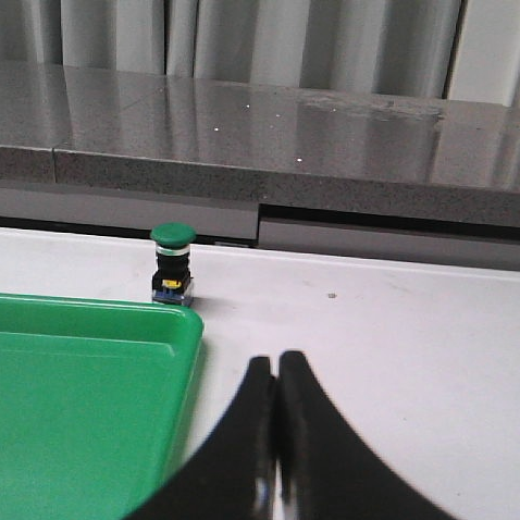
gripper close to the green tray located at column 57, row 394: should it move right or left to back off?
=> Right
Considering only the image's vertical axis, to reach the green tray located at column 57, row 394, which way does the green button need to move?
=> Down
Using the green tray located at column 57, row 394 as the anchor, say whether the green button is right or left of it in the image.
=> Right
